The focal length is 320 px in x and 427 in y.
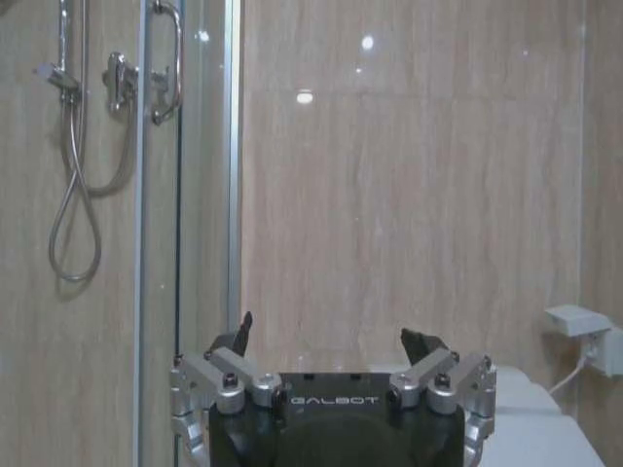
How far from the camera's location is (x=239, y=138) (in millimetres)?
912

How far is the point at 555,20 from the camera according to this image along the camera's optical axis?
97.1 cm

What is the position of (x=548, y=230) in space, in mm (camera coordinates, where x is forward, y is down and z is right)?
(920, -16, 696)

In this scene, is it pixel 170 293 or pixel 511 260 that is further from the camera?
pixel 511 260

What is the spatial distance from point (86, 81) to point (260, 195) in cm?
55.0

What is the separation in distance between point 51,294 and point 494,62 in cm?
139.8

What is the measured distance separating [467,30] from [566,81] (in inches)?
12.64

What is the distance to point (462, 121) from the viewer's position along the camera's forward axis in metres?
0.958

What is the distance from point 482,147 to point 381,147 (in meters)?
0.309

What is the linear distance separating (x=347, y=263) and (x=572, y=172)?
709 mm

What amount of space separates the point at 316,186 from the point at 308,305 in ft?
0.863

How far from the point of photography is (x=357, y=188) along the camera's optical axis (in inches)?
36.89

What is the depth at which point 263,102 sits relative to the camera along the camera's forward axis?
0.954 metres

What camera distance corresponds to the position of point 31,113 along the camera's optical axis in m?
0.908

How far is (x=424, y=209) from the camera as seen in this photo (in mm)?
935

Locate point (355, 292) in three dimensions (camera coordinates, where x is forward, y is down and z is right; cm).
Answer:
(90.5, 11.8, 12.2)

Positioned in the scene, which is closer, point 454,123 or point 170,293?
point 170,293

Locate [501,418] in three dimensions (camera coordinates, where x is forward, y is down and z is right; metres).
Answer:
(0.607, 0.265, 0.368)

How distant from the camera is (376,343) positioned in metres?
0.891

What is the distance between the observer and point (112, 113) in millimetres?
913
